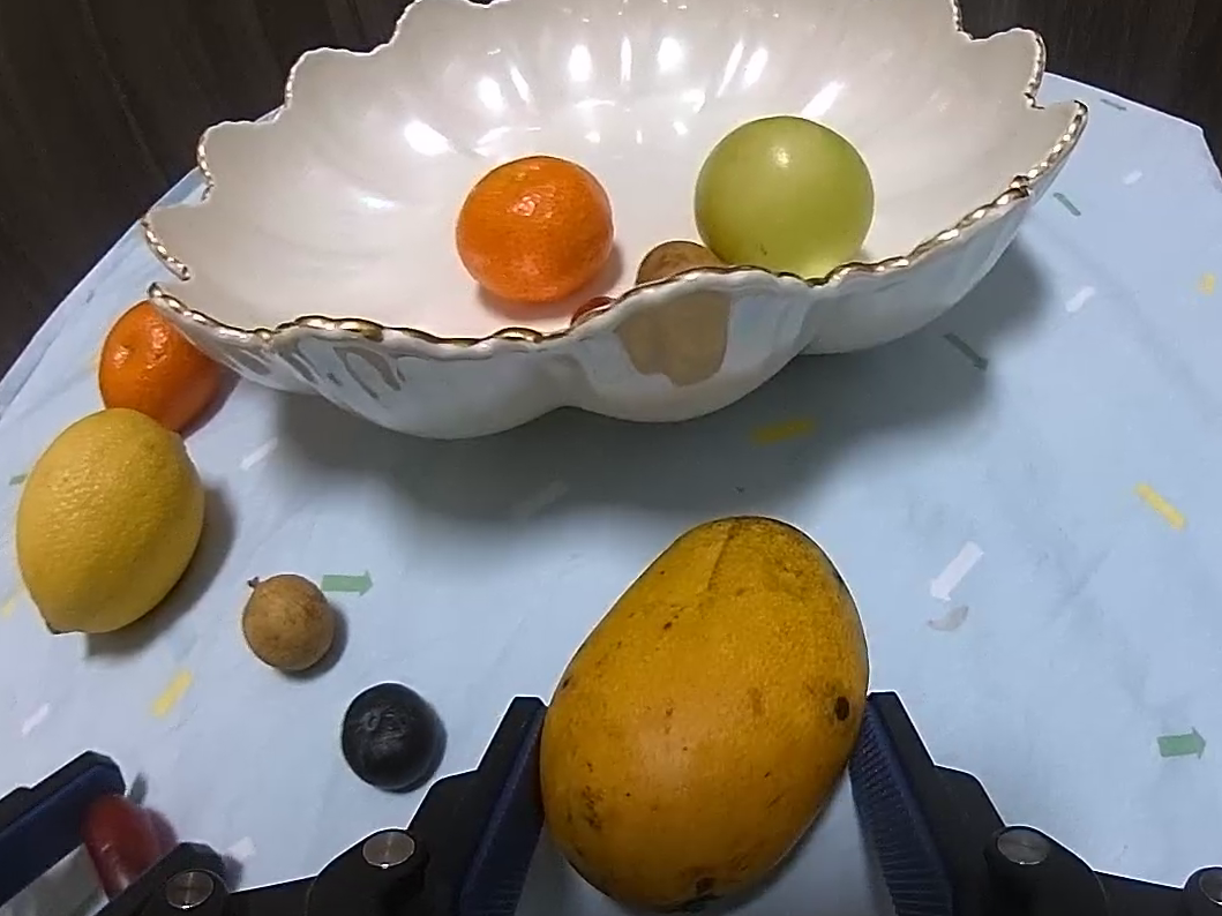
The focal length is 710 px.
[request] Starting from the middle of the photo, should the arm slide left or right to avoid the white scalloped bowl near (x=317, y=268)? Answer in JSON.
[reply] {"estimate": "right"}
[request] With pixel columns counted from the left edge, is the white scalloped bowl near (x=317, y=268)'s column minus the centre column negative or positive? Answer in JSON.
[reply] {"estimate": "negative"}
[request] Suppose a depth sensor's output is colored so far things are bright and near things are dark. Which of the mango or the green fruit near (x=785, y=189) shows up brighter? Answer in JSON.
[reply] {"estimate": "the green fruit"}
